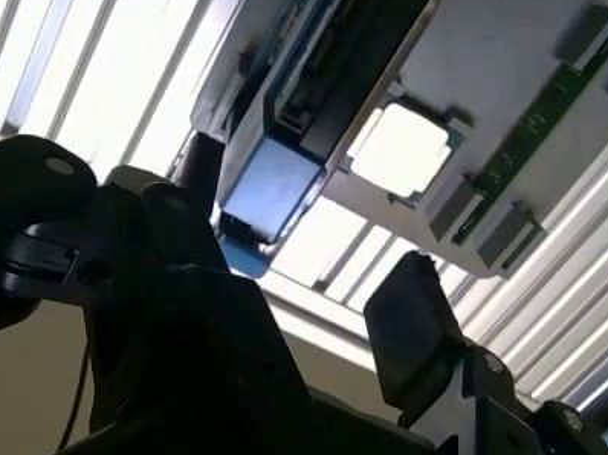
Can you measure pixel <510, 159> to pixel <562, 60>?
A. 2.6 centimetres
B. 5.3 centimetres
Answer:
B
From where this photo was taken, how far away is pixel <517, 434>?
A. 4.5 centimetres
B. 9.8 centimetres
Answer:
B
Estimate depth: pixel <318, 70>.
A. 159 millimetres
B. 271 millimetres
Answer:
A
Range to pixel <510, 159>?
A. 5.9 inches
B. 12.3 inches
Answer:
B
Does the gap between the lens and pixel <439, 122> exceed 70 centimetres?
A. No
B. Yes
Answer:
A
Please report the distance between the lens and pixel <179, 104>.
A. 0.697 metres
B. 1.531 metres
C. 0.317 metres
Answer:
C
